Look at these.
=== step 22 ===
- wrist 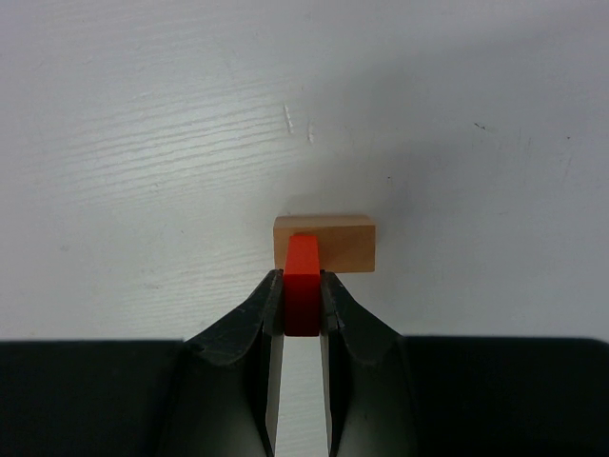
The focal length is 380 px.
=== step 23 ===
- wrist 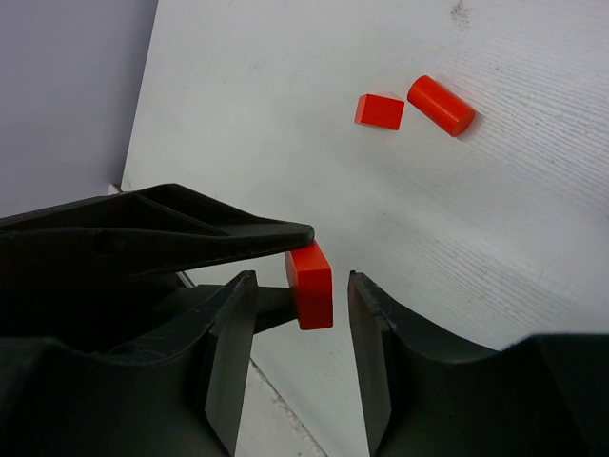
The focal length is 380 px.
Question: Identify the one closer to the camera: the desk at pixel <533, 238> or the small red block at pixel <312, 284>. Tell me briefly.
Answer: It looks like the small red block is nearer.

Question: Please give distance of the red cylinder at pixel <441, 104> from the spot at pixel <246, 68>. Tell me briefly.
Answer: About 26.3cm, straight-line.

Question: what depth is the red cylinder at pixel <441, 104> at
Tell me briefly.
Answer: It's roughly 28.2cm from the lens.

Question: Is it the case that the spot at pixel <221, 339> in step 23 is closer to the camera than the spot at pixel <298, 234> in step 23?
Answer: Yes

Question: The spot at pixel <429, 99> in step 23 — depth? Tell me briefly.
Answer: Approximately 28.7cm.

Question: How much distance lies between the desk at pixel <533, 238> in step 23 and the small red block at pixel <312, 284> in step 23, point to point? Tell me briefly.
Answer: Roughly 20.9cm.

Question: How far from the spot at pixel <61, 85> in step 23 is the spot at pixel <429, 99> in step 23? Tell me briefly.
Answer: Looks like 58.9cm.

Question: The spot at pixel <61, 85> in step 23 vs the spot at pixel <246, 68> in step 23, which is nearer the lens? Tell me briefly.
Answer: Going with the spot at pixel <246, 68> in step 23.

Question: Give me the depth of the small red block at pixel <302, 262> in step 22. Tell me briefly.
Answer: Its depth is about 14.2cm.

